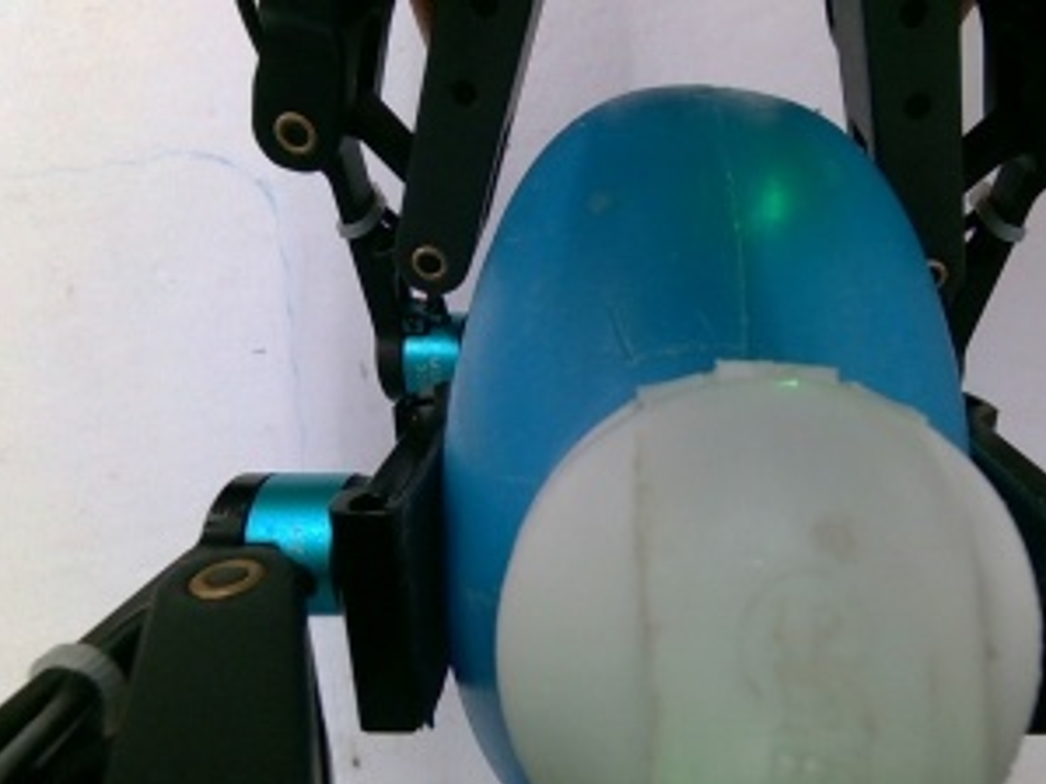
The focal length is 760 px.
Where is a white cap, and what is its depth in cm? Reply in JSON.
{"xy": [771, 628], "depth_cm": 5.4}
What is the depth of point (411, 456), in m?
0.091
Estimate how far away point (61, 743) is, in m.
0.062
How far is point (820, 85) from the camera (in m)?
0.267
